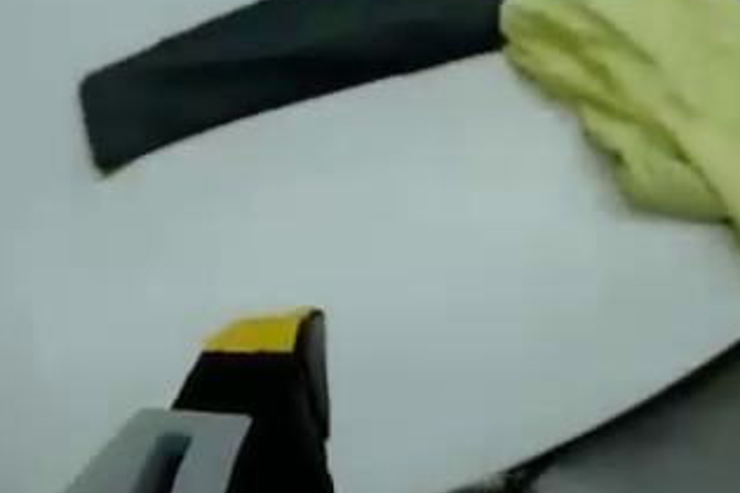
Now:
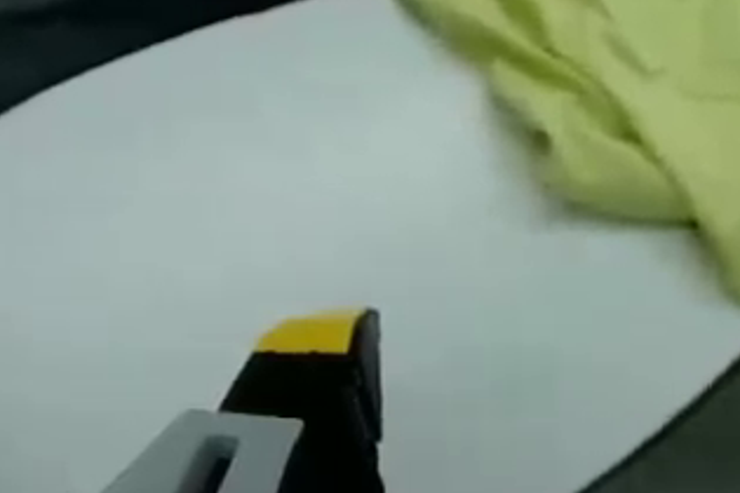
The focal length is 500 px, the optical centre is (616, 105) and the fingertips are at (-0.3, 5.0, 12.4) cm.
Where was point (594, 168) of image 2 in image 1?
[657, 180]
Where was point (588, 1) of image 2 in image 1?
[647, 61]
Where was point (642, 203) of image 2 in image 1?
[692, 205]
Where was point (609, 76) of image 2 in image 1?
[664, 116]
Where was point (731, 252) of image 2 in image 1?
out of view
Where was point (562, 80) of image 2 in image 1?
[631, 118]
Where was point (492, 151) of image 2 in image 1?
[583, 167]
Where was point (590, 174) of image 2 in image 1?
[654, 185]
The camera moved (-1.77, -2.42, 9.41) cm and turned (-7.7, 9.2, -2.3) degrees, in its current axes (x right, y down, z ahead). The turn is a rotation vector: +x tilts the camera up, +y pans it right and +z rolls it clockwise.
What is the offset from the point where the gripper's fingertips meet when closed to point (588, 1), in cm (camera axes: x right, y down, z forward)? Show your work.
Same point in image 1: (647, 61)
Lens distortion: too large to triangulate
Depth ~ 27.6 cm
Right of the camera ~ -1.6 cm
Down from the camera ~ -5.9 cm
Offset = (right, down, depth) - fingertips = (-1.6, -5.9, 27.6) - (-0.3, 5.0, 12.4) = (-1.3, -10.9, 15.2) cm
Between the fingers? no
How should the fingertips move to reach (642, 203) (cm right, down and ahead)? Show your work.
Same point in image 1: (692, 205)
Lens distortion: small
Without the rotation = (692, 205) rotated by (7.7, -9.2, 2.3) degrees = (608, 137)
Shift in y = 137 - 203 = -66 px
Pixels from centre = 137 - 105 = 32 px
Depth = (focal length * move down - pixels from centre * move ahead) / shift = (500 * (-2.42) - 32 * 9.41) / (-66) = (-1210 - 301.12) / (-66) = -1511.12 / (-66) = 22.9 cm
Right of the camera = (x - centre x) * depth / focal length = (642 - 616) * 22.9 / 500 = 1.2 cm
Down from the camera = (y - centre y) * depth / focal length = (203 - 105) * 22.9 / 500 = 4.5 cm
Offset = (right, down, depth) - fingertips = (1.2, 4.5, 22.9) - (-0.3, 5.0, 12.4) = (1.5, -0.5, 10.5) cm
Between the fingers? no
